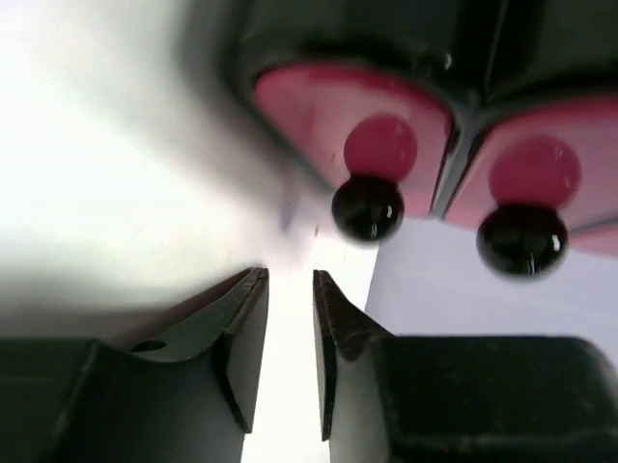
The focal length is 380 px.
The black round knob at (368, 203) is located 4 cm from the end effector's fingertips.
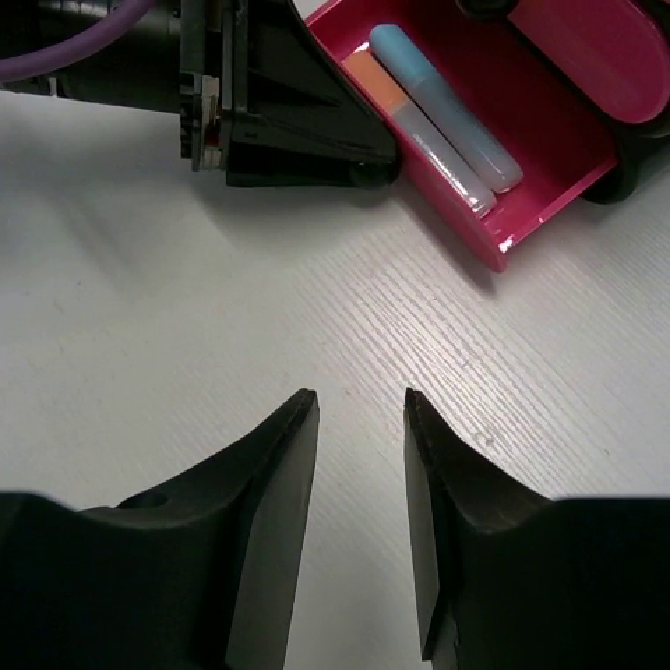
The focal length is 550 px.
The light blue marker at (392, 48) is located 23 cm from the end effector's fingertips.
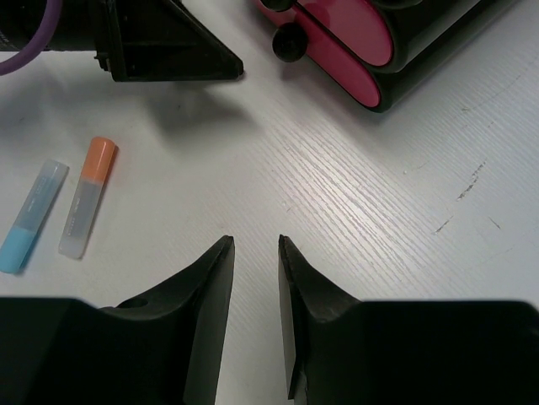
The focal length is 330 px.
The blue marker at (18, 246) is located 29 cm from the end effector's fingertips.
